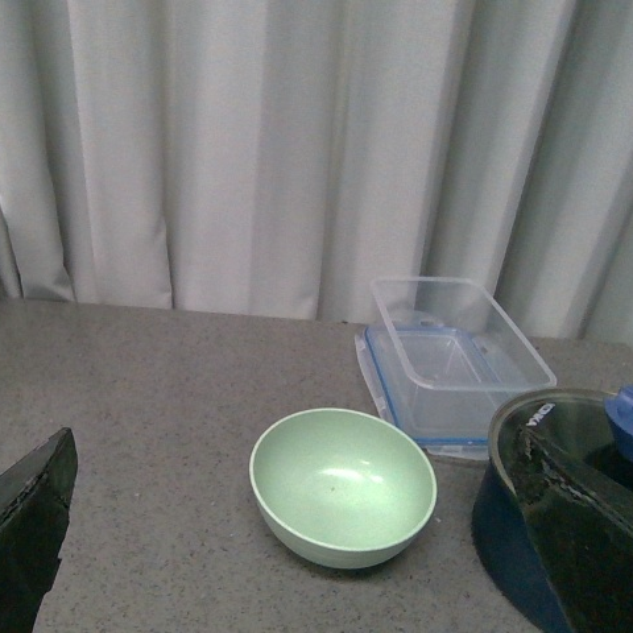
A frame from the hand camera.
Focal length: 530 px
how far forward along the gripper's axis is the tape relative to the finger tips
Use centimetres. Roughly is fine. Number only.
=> not visible
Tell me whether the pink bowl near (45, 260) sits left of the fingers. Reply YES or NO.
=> no pink bowl in this image
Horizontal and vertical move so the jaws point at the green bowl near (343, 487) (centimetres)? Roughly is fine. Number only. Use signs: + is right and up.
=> (8, -26)
